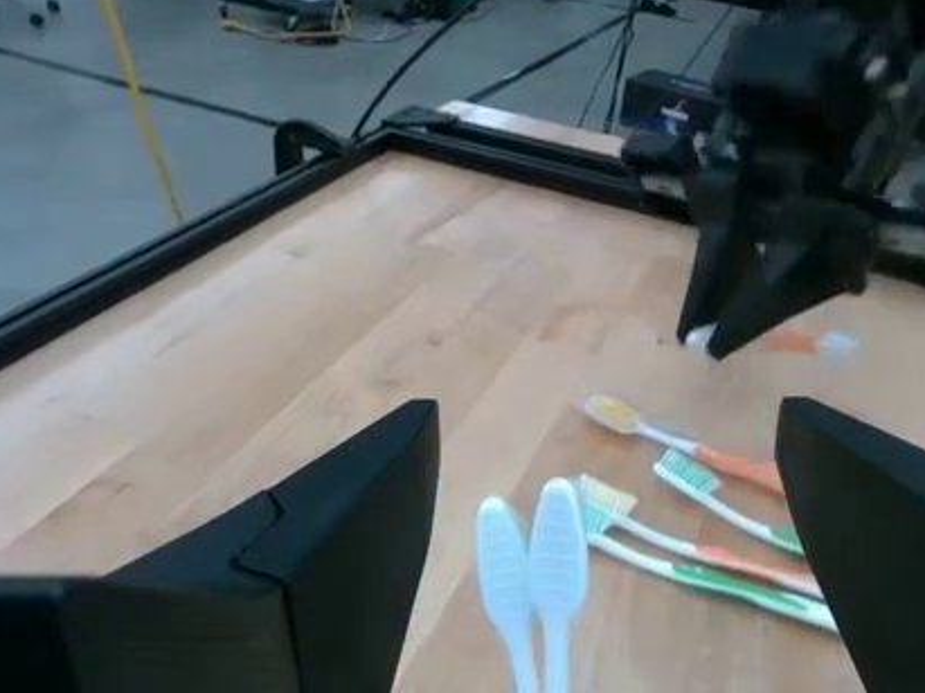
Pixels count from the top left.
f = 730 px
Q: Give the depth of the loose toothbrushes at x=714, y=554 relative to the camera. Give it in metres. Round it. Answer in JSON.
A: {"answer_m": 0.35}
Q: How far across, left or right, is the loose toothbrushes at x=714, y=554 from the jaws? Give it in metres. Round it. Answer in JSON. Positive means right.
A: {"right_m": 0.07}
Q: In the image seen by the wrist camera, must the arm shift upward or downward to aim at the loose toothbrushes at x=714, y=554? Answer in JSON.
A: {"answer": "down"}
